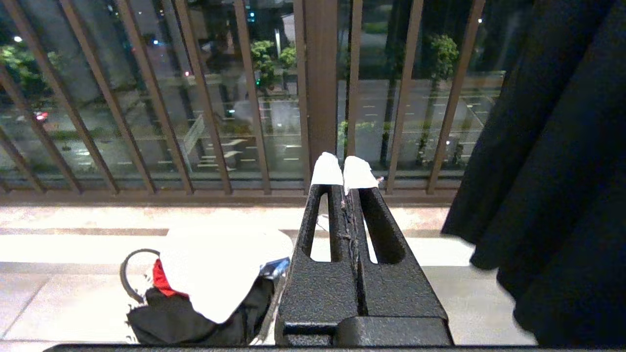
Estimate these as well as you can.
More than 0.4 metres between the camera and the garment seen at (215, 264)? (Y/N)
Y

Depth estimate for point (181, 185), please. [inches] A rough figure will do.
approx. 42 inches

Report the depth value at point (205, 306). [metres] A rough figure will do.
approx. 0.70 metres

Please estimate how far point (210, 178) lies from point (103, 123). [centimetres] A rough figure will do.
approx. 33 centimetres

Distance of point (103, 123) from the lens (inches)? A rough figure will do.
approx. 35 inches

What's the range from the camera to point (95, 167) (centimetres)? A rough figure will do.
approx. 101 centimetres

